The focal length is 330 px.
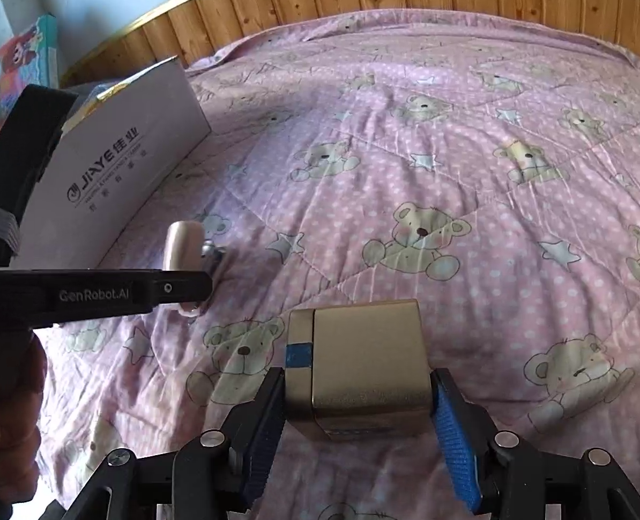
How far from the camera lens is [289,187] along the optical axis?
0.882 feet

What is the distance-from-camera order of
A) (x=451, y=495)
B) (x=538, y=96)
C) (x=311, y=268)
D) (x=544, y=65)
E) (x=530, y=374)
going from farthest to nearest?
(x=544, y=65) → (x=538, y=96) → (x=311, y=268) → (x=530, y=374) → (x=451, y=495)

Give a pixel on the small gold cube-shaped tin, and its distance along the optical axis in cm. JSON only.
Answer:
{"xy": [365, 363], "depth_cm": 10.8}

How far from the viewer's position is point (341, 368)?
10.9 centimetres

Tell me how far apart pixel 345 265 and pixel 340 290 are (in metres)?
0.019

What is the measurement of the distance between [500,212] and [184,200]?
282mm

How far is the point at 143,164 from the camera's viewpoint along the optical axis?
32.2 centimetres

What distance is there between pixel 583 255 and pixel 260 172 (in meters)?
0.272

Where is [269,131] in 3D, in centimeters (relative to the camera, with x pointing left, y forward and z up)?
(6.0, 35.6, 14.7)

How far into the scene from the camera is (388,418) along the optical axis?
10.1 centimetres

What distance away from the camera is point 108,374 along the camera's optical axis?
189mm

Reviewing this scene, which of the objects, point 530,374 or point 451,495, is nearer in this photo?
point 451,495

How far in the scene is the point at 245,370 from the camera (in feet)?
0.565

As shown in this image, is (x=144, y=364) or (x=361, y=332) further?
(x=144, y=364)

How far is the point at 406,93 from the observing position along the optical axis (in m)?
0.341

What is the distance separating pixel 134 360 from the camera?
194 mm

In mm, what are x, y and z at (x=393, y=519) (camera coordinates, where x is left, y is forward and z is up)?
(-28, 104, -107)

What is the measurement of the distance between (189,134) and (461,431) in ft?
1.379
